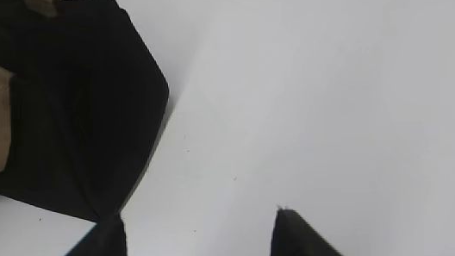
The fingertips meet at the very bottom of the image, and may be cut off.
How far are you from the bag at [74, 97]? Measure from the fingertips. 206 millimetres
